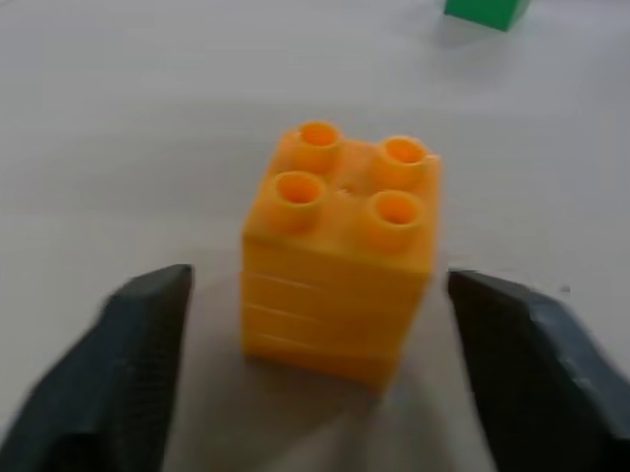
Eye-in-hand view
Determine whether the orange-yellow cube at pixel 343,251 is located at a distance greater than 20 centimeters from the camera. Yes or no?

no

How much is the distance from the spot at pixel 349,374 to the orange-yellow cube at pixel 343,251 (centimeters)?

Roughly 3.3 centimeters.

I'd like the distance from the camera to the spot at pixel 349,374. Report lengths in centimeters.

Approximately 10.2 centimeters.

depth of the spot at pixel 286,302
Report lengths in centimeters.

Looks like 9.2 centimeters.

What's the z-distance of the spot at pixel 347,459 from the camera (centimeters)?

9.4 centimeters, roughly.

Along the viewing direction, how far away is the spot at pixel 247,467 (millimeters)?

90 millimeters from the camera.

